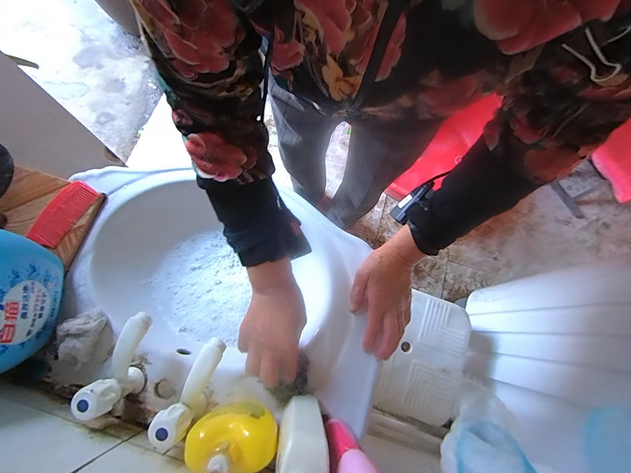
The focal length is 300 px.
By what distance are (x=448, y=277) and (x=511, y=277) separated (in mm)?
279

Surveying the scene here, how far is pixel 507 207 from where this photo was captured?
14.65 inches

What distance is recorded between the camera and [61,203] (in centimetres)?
48.8

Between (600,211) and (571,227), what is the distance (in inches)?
6.69

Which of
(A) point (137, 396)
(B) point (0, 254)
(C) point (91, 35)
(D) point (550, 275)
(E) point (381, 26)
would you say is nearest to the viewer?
(E) point (381, 26)

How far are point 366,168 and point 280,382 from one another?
1.586 feet

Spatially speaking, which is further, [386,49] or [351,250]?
[351,250]

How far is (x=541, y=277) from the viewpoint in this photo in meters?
0.714

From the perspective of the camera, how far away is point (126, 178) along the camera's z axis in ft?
1.678

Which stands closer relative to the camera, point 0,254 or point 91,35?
point 0,254

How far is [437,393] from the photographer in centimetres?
68.1

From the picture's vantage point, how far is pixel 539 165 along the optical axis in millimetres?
309

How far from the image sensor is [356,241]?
0.482m

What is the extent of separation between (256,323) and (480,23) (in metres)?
0.354

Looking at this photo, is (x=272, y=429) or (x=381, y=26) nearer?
(x=381, y=26)

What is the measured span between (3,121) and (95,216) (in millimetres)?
338

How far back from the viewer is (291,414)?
14.29 inches

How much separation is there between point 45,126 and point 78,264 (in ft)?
1.349

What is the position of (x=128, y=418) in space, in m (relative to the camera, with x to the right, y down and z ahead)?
(-0.259, 0.253, 0.417)

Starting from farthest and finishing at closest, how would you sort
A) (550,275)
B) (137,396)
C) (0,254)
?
(550,275), (137,396), (0,254)

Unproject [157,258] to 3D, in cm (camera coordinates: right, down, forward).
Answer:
(-29.5, 4.0, 56.2)

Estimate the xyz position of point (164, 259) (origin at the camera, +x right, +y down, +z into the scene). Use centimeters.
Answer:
(-28.4, 4.4, 56.5)

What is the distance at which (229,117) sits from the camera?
301mm
